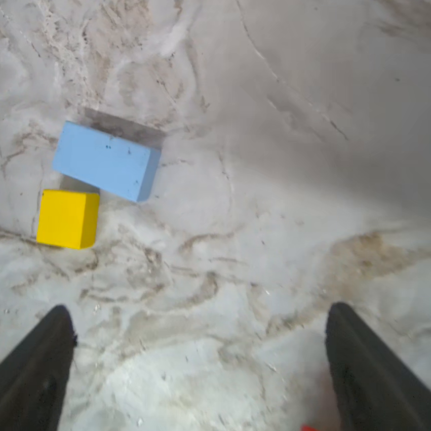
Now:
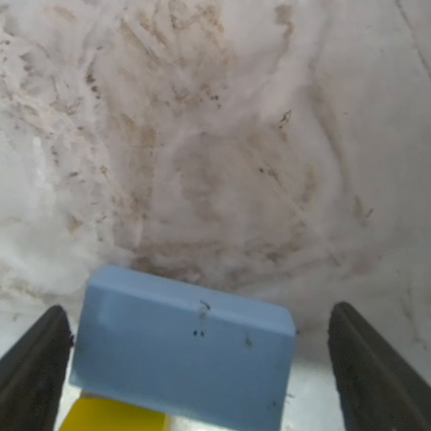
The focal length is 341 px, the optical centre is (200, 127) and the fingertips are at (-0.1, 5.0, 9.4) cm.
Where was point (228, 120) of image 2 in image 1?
[145, 56]
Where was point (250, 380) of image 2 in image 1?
[128, 170]
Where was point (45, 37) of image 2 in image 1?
[66, 13]
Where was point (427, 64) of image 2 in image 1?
[246, 29]
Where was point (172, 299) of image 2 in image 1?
[100, 133]
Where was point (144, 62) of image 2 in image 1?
[109, 26]
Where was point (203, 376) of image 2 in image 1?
[108, 168]
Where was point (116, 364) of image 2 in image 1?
[72, 160]
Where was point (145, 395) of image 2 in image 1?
[82, 175]
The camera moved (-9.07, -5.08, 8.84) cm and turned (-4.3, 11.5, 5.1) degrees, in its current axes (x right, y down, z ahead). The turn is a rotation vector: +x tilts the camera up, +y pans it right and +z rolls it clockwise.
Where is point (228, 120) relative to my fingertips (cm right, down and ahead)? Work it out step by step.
In image 1: (145, 56)
Lens distortion: small
Corrected for the turn = (145, 56) rotated by (4.3, -11.5, -5.1) degrees = (62, 33)
Parallax in x = 62 − 228 = -166 px
Pixels from centre = 62 − 200 = -138 px
Depth = (focal length × move right − pixels from centre × move ahead) / parallax = (341 × (-9.07) − (-138) × 8.84) / (-166) = (-3092.87 − (-1219.92)) / (-166) = -1872.95 / (-166) = 11.3 cm
Right of the camera = (x − centre x) × depth / focal length = (228 − 200) × 11.3 / 341 = 0.9 cm
Down from the camera = (y − centre y) × depth / focal length = (120 − 127) × 11.3 / 341 = -0.2 cm
From the fingertips = (right, down, depth) − fingertips = (0.9, -0.2, 11.3) − (-0.1, 5.0, 9.4) = (1.0, -5.2, 1.9) cm
Between the fingers? no
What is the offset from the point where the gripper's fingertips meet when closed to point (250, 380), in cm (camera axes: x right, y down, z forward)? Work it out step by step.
In image 1: (128, 170)
Lens distortion: small
Corrected for the turn = (128, 170) rotated by (4.3, -11.5, -5.1) degrees = (57, 156)
Parallax in y = 156 − 380 = -224 px
Pixels from centre = 156 − 127 = 29 px
Depth = (focal length × move down − pixels from centre × move ahead) / parallax = (341 × (-5.08) − 29 × 8.84) / (-224) = (-1732.28 − 256.36) / (-224) = -1988.64 / (-224) = 8.9 cm
Right of the camera ≈ 1.3 cm
Down from the camera ≈ 6.2 cm
From the fingertips = (right, down, depth) − fingertips = (1.3, 6.2, 8.9) − (-0.1, 5.0, 9.4) = (1.4, 1.2, -0.5) cm
Between the fingers? yes
